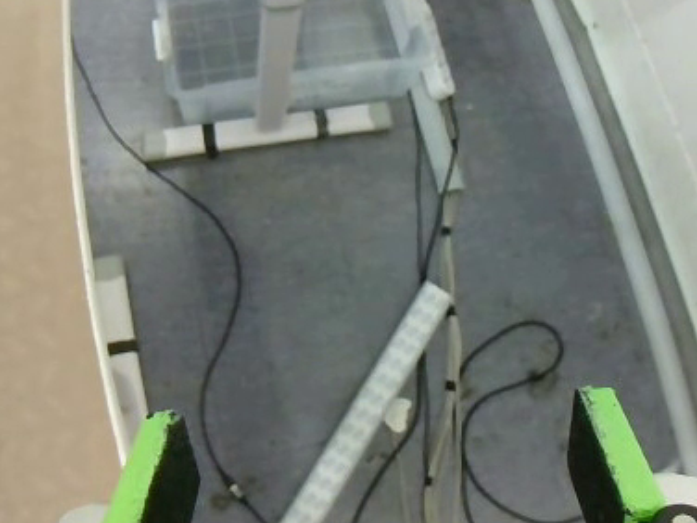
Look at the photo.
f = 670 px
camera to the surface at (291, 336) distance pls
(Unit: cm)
123.6 cm

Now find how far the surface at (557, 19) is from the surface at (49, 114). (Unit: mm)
1434 mm

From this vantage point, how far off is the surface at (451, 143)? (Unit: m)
1.369 m

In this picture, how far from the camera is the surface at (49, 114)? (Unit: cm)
36.4 cm

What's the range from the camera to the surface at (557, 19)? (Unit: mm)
1521 mm

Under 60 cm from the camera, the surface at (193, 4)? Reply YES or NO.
NO

